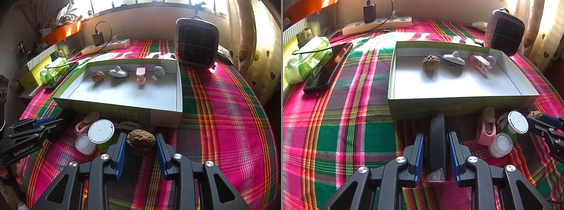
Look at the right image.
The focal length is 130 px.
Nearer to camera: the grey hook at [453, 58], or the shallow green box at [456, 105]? The shallow green box
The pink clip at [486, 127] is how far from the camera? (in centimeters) Approximately 13.4 centimeters
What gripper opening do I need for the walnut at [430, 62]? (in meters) Approximately 0.028 meters
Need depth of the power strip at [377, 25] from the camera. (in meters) Approximately 0.322 meters
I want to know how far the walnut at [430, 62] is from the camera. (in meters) Approximately 0.195 meters
